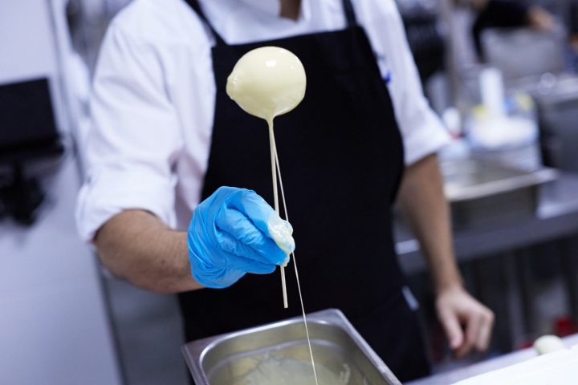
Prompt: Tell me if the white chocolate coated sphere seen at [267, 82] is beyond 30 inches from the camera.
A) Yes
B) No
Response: A

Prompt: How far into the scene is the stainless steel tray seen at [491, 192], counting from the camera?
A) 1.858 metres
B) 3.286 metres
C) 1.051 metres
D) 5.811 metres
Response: A

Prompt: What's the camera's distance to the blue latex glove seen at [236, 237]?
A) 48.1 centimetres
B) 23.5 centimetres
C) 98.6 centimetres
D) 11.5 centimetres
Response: C

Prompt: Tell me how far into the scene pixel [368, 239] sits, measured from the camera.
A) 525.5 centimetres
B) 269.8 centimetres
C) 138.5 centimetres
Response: C

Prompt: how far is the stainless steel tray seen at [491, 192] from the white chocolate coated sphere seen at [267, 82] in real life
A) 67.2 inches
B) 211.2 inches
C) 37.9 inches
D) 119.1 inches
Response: C

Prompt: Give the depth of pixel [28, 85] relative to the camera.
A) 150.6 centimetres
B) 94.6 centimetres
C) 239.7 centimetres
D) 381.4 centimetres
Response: A

